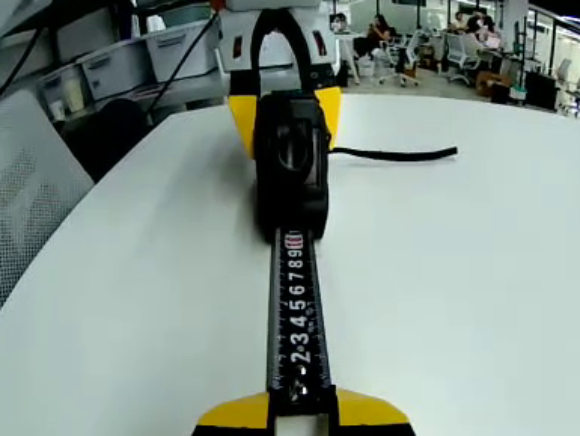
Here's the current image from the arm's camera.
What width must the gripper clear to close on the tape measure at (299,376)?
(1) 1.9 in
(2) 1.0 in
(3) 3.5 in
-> 2
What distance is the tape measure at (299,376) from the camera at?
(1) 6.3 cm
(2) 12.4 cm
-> 2
